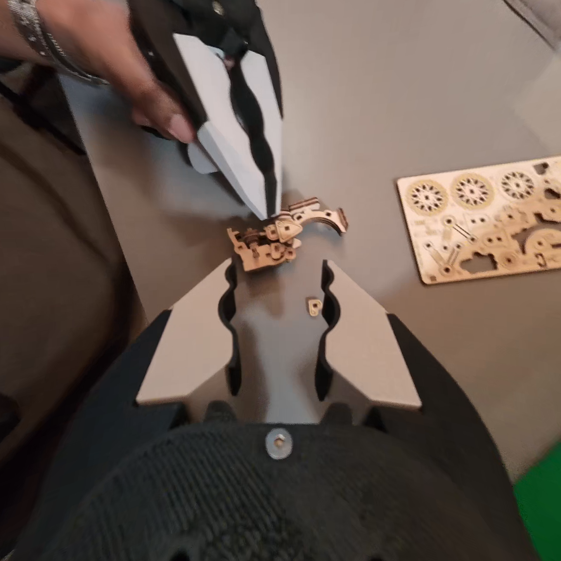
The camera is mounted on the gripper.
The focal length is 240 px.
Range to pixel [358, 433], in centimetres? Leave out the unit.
5.2
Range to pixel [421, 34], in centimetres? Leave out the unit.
23.2
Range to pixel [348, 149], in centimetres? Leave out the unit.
21.0
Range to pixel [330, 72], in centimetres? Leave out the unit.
22.8
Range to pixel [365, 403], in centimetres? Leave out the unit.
6.3
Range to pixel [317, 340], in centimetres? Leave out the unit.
17.7
